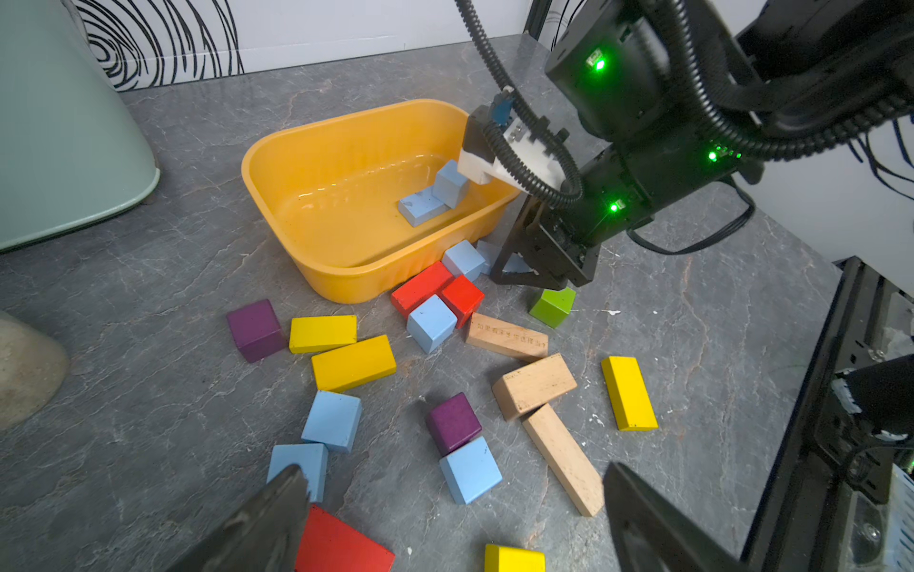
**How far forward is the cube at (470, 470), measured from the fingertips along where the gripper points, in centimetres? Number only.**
7.8

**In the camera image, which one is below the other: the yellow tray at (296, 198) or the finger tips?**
the finger tips

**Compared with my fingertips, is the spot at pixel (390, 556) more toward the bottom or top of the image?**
bottom

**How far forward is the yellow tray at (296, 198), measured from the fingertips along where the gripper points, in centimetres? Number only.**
27.0

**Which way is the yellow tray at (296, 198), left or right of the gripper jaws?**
left

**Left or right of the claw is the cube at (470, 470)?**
right

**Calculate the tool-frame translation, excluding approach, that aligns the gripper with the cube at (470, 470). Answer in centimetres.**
right: 1.1, then down: 11.1

